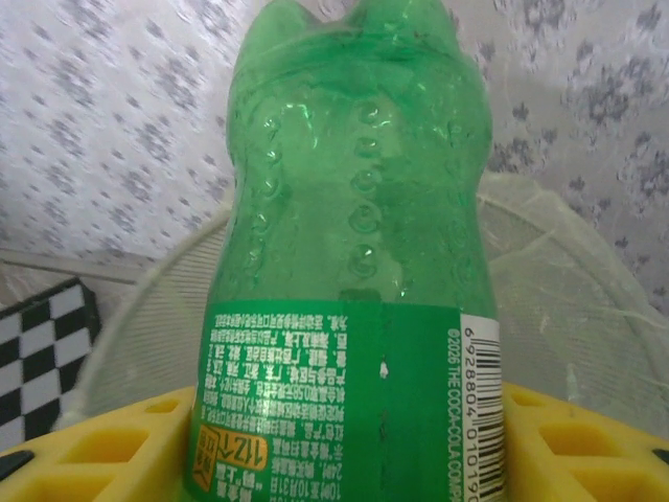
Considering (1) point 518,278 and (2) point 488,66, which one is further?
(2) point 488,66

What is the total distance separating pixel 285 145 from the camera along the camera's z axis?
3.13 inches

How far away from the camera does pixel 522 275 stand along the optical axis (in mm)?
237

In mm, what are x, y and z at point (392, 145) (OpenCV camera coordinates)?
(10, -19, 75)

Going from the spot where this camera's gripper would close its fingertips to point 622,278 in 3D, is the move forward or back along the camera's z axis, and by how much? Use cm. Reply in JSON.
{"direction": "forward", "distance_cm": 9.2}

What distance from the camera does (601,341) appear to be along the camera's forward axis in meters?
0.194

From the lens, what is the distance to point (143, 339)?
220 mm

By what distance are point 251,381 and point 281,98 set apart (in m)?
0.055

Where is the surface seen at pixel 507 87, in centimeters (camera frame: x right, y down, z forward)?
(12.5, -11.9, 29.5)

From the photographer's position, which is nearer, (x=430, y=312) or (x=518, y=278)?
(x=430, y=312)

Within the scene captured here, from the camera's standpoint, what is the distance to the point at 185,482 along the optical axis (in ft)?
0.230

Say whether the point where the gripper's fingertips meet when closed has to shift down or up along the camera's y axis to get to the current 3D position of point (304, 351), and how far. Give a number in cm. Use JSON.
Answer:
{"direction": "up", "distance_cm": 2.0}

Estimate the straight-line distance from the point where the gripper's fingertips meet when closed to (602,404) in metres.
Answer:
0.163

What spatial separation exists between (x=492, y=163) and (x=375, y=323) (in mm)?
322

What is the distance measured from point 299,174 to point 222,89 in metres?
0.320

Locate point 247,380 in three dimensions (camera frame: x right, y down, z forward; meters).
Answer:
(-0.014, 0.020, 0.064)

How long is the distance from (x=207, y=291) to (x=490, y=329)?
210 mm

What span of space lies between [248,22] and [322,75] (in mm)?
269

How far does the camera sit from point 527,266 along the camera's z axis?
0.231 metres

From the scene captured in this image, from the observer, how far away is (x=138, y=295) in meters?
0.223

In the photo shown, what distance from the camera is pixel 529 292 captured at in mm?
237

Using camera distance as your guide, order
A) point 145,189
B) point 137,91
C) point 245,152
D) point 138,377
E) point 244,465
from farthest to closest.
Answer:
point 145,189 → point 137,91 → point 138,377 → point 245,152 → point 244,465

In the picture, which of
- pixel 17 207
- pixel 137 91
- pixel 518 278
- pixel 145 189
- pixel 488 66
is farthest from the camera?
pixel 17 207

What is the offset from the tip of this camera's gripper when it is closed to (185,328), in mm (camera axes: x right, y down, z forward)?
(-92, 11, 152)

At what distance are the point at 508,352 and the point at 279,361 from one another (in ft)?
0.840

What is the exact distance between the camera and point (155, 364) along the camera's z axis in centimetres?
22.5
